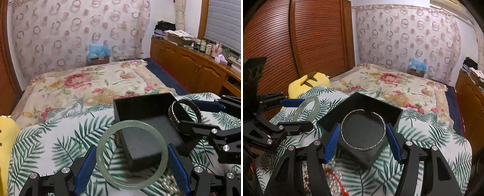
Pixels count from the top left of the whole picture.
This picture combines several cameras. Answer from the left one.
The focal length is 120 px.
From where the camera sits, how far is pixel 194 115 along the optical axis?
0.28 meters

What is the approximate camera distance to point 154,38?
1.97 m

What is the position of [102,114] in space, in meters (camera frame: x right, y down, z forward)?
(-0.043, 0.039, 0.278)

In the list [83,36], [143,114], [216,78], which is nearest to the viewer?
[143,114]

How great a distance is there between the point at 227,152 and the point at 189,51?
5.378ft

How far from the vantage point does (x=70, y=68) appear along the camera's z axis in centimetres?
190.5

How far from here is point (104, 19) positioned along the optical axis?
164.5cm

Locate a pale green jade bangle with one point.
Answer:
(101,154)

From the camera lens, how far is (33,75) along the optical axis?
1.68 m

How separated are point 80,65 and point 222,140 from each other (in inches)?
83.10

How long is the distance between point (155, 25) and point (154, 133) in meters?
2.38

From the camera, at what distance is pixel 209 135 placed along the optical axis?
0.10m

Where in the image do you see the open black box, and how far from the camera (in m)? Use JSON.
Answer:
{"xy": [148, 138], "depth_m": 0.222}

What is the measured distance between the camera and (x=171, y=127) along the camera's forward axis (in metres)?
0.24

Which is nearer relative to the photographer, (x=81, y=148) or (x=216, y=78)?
(x=81, y=148)

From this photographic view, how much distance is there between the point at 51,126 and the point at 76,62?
1.87 m

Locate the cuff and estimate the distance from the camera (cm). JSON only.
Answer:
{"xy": [173, 115], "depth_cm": 15.1}

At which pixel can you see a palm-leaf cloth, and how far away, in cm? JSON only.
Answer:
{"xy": [54, 158], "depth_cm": 18.7}

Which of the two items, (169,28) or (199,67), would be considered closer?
(199,67)

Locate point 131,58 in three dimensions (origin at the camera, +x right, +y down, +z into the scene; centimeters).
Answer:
(18.0, -72.5, 212.5)

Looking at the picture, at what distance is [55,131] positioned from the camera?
238 mm

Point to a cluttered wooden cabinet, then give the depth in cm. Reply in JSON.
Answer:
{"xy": [200, 66], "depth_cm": 119.1}
